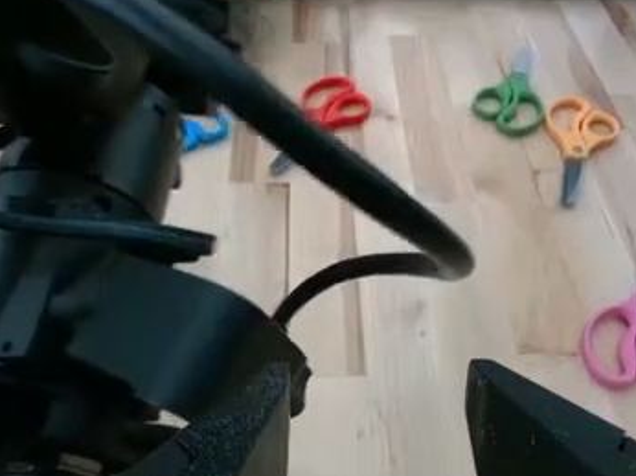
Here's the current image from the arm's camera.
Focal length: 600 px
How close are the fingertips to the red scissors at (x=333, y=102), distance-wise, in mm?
About 398 mm.
